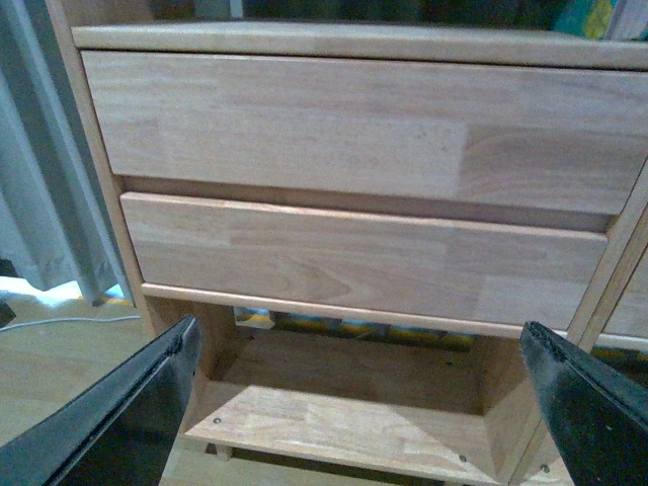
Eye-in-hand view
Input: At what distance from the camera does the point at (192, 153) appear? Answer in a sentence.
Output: The depth is 43cm.
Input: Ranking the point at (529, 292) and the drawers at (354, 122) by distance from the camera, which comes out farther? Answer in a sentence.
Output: The point at (529, 292) is deeper.
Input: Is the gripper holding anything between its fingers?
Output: No, the gripper's fingers are apart with nothing held between them.
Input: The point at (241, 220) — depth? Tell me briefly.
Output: 47cm from the camera.
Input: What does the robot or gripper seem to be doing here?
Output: It seems to be approaching a wooden storage unit with its gripper open, though the exact task isn't clear.
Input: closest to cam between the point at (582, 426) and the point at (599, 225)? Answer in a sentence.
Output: The point at (582, 426) sits closer.
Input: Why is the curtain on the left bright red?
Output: It isn't red; it's bluish-grey.
